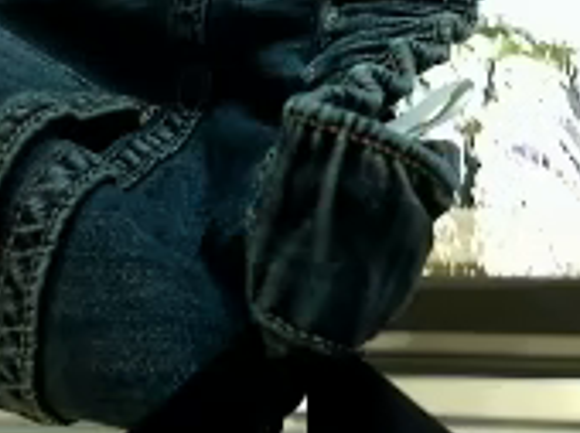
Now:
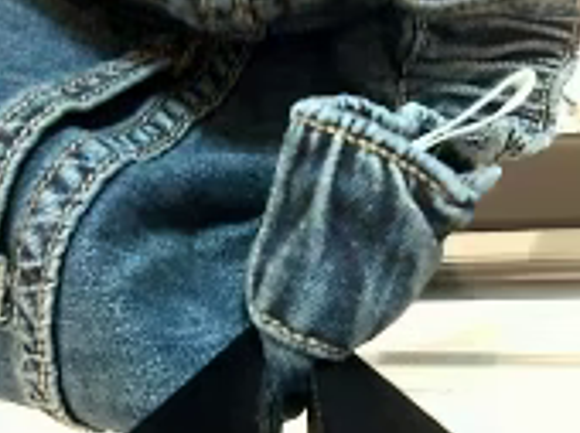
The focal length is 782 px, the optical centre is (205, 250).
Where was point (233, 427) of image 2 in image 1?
on the gripper
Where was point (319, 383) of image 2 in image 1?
on the gripper
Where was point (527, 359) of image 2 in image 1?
hidden
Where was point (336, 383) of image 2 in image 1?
on the gripper
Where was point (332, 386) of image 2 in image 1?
on the gripper
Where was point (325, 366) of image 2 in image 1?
on the gripper
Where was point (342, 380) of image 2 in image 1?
on the gripper
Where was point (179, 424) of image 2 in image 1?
on the gripper
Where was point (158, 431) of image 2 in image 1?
on the gripper
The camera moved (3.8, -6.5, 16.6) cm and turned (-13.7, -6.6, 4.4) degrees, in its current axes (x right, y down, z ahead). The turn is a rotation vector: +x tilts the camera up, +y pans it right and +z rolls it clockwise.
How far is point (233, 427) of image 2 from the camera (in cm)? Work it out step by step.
In image 1: it moves with the camera, so can't triangulate
Depth ≈ 11.6 cm
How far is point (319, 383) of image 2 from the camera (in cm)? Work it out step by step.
In image 1: it moves with the camera, so can't triangulate
Depth ≈ 13.5 cm
